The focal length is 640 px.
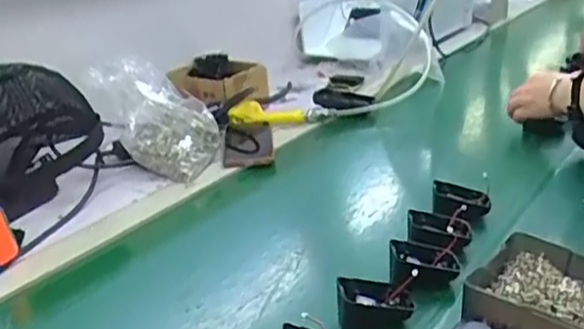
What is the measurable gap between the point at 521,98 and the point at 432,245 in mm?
403

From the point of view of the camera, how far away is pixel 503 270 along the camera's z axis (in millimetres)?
605

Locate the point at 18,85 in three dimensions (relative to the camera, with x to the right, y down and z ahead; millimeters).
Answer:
(-386, -111, 915)

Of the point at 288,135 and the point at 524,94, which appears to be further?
the point at 288,135

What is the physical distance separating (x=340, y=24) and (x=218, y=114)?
61.2 centimetres

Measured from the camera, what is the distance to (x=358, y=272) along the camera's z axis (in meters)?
1.212

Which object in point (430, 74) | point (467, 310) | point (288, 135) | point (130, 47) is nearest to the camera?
point (467, 310)

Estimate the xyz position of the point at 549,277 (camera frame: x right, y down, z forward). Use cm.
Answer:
(23.8, 10.5, 59.1)

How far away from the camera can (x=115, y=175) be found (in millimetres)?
973

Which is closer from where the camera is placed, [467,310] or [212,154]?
[467,310]

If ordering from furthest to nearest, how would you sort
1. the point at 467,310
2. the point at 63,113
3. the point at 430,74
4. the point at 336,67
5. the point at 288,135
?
the point at 336,67, the point at 430,74, the point at 288,135, the point at 63,113, the point at 467,310

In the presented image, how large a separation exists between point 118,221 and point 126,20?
1.035 meters

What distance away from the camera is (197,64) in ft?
4.174

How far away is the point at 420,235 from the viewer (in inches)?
26.73

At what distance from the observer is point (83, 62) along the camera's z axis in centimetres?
186.7

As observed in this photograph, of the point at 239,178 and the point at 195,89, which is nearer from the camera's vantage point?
the point at 239,178

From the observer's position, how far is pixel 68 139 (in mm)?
942

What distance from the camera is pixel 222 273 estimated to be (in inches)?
27.18

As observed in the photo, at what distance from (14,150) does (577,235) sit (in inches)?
30.89

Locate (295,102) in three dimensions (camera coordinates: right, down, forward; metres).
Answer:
(0.007, -0.124, 1.284)

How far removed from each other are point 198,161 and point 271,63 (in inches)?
26.04

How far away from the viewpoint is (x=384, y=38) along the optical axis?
145.4 centimetres

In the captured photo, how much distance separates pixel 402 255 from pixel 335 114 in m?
0.531
